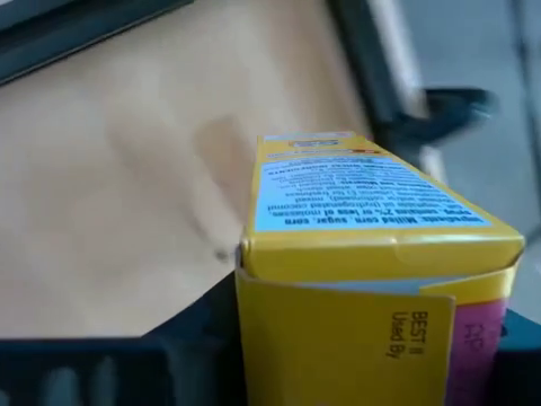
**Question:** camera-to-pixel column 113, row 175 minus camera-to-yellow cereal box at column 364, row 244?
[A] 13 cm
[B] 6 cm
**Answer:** [A]

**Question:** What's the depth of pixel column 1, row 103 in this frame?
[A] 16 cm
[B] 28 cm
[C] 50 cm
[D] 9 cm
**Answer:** [A]

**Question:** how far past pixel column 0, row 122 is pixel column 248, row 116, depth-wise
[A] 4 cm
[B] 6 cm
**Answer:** [A]

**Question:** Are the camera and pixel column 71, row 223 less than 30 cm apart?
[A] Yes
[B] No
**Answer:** [A]

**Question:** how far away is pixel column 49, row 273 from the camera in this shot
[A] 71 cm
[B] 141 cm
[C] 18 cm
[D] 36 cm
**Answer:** [C]

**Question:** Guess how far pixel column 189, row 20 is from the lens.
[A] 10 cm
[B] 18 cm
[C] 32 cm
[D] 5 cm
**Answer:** [B]

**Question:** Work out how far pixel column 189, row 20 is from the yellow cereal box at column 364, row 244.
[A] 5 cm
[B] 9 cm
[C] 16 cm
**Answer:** [C]

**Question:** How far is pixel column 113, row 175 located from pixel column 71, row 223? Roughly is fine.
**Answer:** 3 cm.

